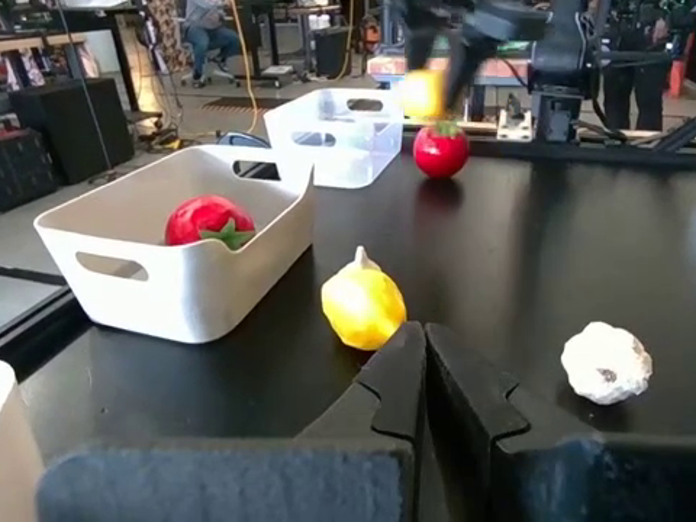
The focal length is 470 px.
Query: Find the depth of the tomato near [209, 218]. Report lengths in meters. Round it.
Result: 0.36m
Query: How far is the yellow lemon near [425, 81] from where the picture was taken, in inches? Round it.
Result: 18in
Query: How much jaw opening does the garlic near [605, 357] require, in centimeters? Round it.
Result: 4cm
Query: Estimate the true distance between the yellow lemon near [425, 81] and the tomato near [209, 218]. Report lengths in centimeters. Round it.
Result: 24cm
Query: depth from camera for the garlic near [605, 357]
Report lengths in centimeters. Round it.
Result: 26cm
